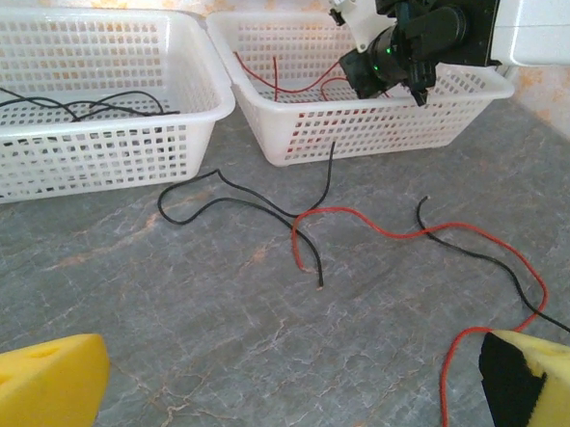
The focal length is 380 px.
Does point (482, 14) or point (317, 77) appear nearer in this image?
point (482, 14)

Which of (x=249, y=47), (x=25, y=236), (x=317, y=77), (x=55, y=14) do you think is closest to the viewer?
(x=25, y=236)

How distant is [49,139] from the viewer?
1.022ft

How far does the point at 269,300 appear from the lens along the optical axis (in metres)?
0.33

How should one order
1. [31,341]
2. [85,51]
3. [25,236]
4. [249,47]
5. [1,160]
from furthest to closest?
1. [249,47]
2. [85,51]
3. [25,236]
4. [1,160]
5. [31,341]

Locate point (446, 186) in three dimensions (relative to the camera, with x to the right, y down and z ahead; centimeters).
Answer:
(20.5, -3.4, 48.1)

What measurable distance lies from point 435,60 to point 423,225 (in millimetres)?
175

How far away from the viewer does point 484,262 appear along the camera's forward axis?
0.40 m

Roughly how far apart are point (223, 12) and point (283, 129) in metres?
0.24

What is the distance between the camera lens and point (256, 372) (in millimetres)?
287

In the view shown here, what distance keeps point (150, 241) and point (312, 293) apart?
0.16 meters

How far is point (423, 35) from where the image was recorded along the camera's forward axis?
32.7cm

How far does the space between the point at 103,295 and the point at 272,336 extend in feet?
0.47

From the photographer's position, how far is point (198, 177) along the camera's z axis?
41.9 cm

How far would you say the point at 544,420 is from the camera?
71mm

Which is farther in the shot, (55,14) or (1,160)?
(55,14)

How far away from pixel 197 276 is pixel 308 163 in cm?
21.0

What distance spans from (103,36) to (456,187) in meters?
0.49

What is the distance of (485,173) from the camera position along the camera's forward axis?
0.51 metres

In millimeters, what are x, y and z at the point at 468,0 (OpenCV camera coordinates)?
(146, -169, 297)

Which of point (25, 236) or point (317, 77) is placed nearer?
point (25, 236)

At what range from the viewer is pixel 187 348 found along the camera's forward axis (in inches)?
11.53

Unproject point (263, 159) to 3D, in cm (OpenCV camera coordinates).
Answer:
(-2.6, -6.7, 47.1)
